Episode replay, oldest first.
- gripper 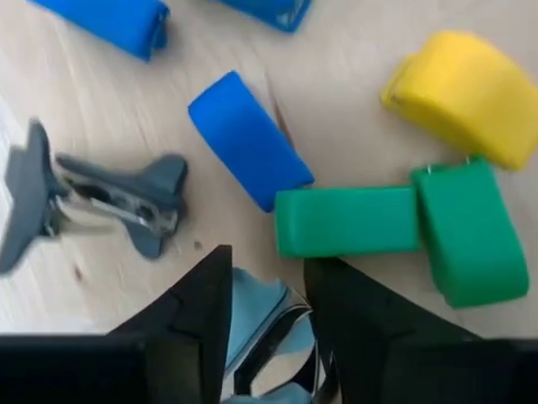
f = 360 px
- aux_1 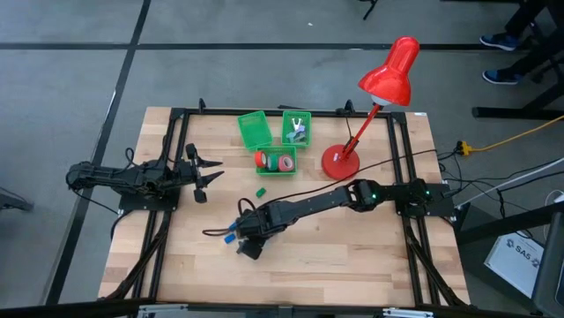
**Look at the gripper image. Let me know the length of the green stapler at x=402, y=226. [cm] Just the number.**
3.7

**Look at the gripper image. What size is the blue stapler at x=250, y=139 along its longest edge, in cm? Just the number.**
3.4

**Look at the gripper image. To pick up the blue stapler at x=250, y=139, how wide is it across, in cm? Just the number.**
1.7

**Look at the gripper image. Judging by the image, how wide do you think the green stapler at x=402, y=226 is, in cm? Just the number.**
1.7

